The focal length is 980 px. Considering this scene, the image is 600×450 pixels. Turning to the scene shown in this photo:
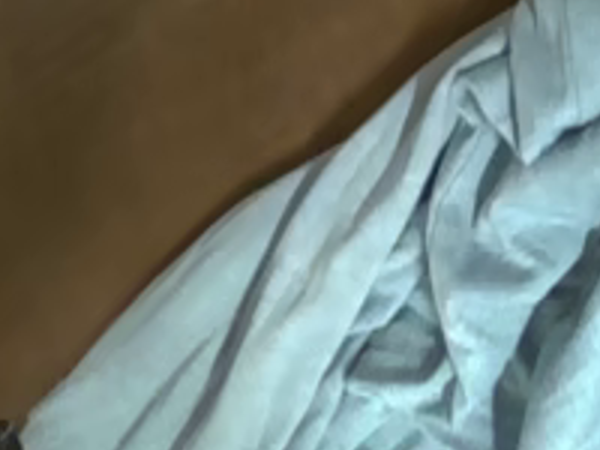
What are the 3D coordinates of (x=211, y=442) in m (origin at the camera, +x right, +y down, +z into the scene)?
(-0.036, 0.089, 0.419)

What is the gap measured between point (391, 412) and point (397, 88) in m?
0.12

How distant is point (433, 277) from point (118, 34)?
18.2 centimetres

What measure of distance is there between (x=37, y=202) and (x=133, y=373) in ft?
0.31

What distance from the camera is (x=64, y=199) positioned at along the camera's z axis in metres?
0.45

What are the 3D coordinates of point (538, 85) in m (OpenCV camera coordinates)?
(0.079, -0.046, 0.317)

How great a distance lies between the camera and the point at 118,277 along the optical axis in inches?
17.33

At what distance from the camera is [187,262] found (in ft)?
1.36

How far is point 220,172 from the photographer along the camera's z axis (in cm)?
40.6

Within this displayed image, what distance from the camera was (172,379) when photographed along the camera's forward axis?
1.403ft

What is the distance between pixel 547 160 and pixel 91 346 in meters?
0.23

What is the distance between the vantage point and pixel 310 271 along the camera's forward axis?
1.233ft

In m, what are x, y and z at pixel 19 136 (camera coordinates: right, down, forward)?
(-0.131, -0.043, 0.464)

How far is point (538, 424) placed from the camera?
1.088 feet

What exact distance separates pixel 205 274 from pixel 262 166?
5.3cm

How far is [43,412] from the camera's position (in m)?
0.46

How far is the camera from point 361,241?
1.207 ft
